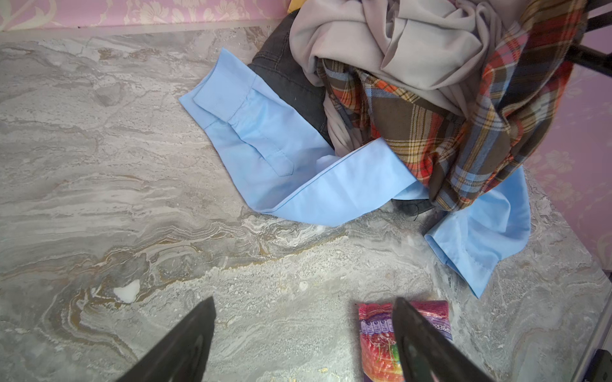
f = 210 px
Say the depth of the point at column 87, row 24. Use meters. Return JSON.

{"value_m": 0.301}

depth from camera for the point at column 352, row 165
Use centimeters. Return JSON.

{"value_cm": 24.0}

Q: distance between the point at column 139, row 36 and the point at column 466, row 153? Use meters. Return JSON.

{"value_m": 0.436}

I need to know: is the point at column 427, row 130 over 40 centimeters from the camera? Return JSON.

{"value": false}

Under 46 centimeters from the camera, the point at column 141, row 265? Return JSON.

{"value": true}

